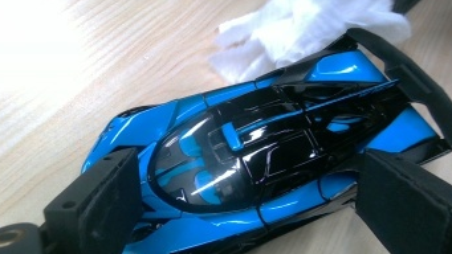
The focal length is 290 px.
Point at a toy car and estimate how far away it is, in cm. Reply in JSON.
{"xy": [249, 147], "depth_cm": 9.1}
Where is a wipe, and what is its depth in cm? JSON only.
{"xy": [267, 39], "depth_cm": 16.6}
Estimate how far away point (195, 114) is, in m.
0.103
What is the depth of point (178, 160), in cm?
9.5
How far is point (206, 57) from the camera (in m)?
0.167
